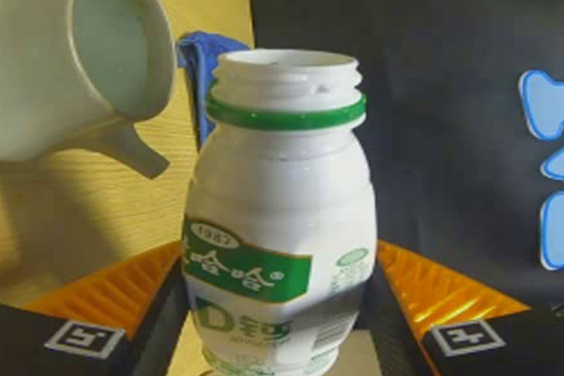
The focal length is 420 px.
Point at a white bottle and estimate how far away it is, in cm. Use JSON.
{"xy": [280, 191], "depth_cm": 9.9}
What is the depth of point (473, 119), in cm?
48.3
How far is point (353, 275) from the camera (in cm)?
11.1
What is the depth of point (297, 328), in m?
0.11
